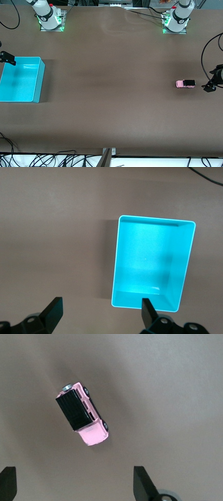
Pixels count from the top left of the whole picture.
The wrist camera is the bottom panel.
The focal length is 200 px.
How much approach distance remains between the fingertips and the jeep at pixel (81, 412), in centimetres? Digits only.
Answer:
19.5
